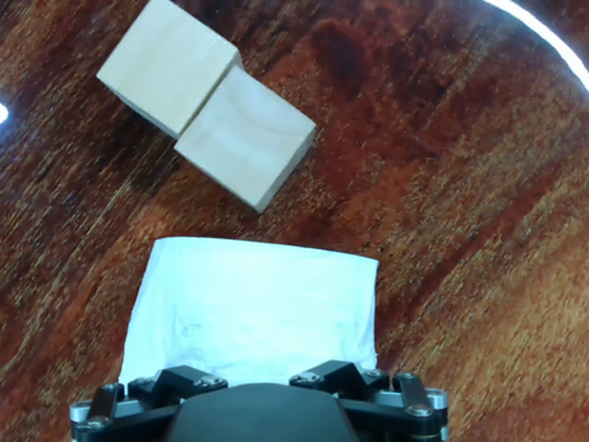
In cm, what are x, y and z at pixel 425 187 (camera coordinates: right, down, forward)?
(8.6, -2.2, 37.1)

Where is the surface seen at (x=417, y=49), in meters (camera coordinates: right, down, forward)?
(0.082, -0.114, 0.377)

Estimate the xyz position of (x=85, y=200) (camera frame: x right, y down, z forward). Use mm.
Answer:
(-142, -14, 369)

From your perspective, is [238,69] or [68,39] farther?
[68,39]

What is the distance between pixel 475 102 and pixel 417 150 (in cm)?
4.9

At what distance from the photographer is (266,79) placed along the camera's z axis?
376 millimetres

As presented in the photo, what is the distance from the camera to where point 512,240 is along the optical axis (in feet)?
1.211

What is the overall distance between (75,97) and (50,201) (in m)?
0.073

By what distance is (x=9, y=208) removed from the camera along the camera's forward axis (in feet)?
1.208

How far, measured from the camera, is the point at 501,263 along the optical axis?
1.207ft

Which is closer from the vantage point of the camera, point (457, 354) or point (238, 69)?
point (238, 69)

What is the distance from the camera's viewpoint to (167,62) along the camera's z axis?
315 millimetres

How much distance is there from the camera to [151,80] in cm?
31.4

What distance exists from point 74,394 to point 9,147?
17.3cm

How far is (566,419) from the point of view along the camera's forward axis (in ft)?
1.184

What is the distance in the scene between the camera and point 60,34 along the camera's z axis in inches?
14.84

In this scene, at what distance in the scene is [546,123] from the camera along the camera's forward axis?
37.4 cm

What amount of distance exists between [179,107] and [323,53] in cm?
11.6

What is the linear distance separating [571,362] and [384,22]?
0.825 ft

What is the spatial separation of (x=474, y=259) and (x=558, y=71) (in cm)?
13.5

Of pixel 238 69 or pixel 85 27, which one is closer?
pixel 238 69
